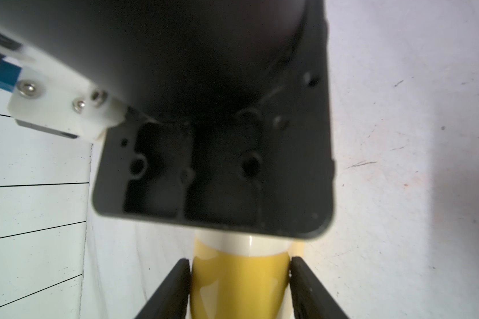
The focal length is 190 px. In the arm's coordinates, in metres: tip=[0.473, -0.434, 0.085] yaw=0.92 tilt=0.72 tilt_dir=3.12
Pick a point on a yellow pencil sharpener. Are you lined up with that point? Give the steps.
Yellow pencil sharpener: at (240, 281)
Spot straight below the gripper: (229, 264)
Offset right in the image ≈ 0.014 m
Offset up in the image ≈ 0.003 m
Image right, in the arm's axes = (cos(yaw), sin(yaw)) = (cos(0.92), sin(0.92)) = (0.606, 0.796)
Image up, in the arm's axes = (-sin(yaw), cos(yaw)) = (-0.796, 0.606)
Move = offset right × image right + offset up × image up = 0.014 × (0.606, 0.796) + 0.003 × (-0.796, 0.606) = (0.006, 0.013) m
New position = tip + move = (0.473, -0.434) + (0.006, 0.013) = (0.479, -0.421) m
Length of the move = √(0.006² + 0.013²) = 0.014 m
Lined up (within 0.02 m)? 0.014 < 0.02, so yes
